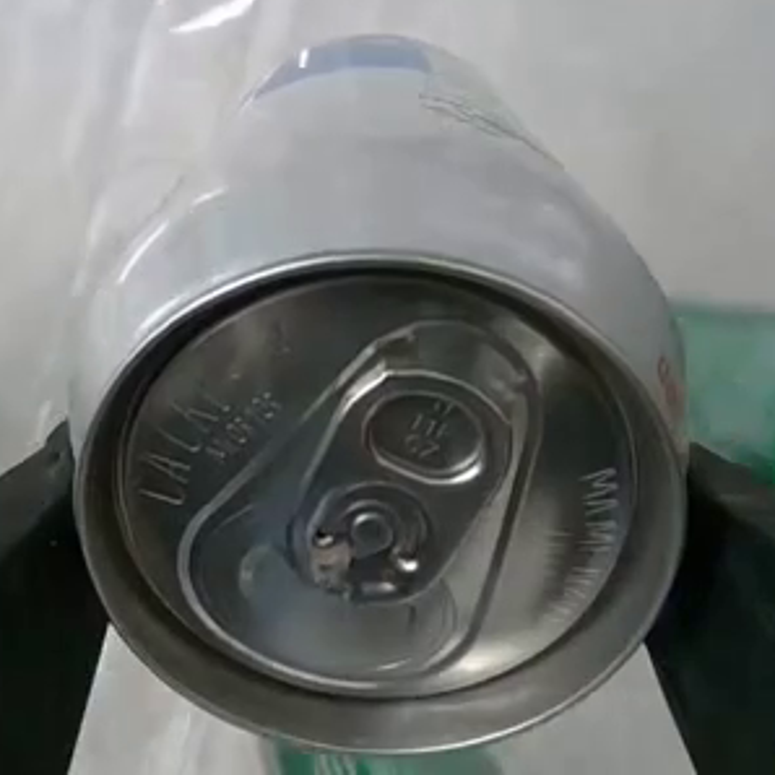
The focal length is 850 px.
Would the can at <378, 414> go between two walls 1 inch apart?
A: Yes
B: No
B
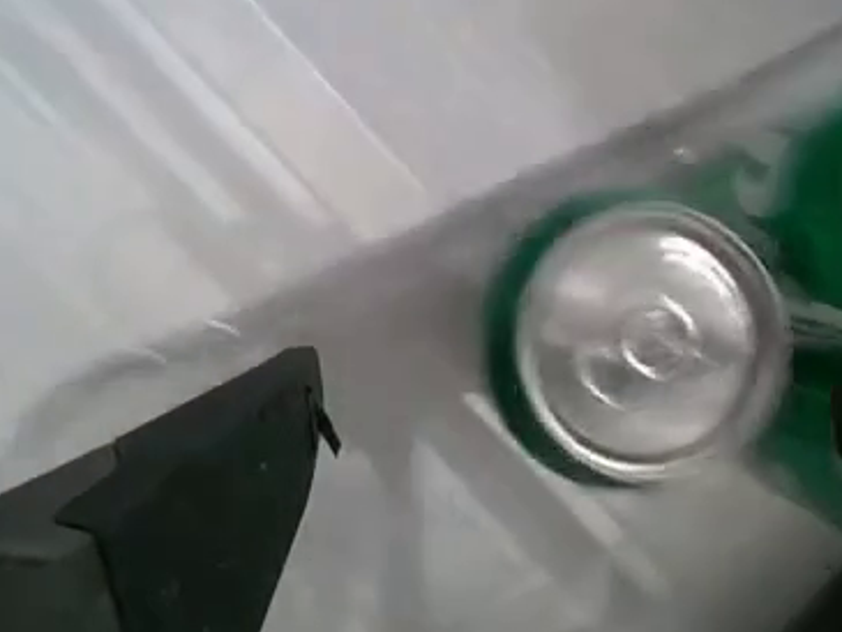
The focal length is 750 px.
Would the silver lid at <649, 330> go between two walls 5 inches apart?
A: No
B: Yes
B
